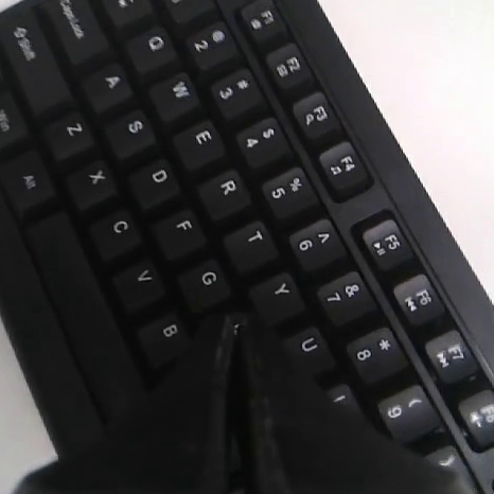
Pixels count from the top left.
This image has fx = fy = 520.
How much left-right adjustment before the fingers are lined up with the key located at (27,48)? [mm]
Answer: Left 70 millimetres.
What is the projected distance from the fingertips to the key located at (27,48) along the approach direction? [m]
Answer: 0.094 metres.
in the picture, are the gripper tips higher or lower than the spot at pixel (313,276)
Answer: Lower.
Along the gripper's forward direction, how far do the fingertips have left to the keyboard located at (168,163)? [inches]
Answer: 2.7 inches.
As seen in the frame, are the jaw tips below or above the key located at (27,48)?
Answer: Below.
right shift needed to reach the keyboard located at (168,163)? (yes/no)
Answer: No.
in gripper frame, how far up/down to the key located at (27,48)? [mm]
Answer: Up 70 millimetres.
